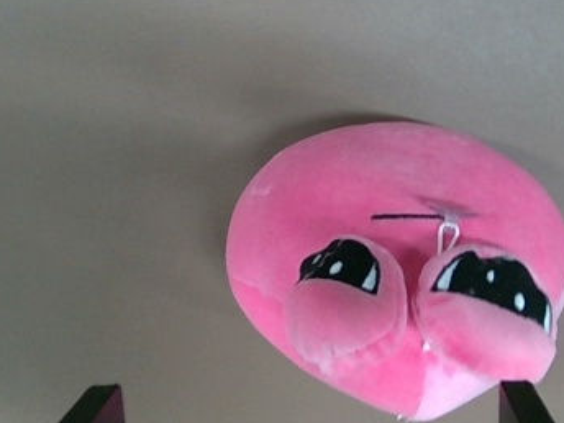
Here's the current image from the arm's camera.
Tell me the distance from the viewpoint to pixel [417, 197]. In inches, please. Somewhere near 11.6 in.
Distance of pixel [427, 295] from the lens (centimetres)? 24.9 cm from the camera.
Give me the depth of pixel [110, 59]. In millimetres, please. 411 mm.
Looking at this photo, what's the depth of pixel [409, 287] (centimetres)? Looks like 26.0 cm.
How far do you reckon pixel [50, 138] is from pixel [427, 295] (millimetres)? approx 290 mm
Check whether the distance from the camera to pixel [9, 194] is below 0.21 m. nope
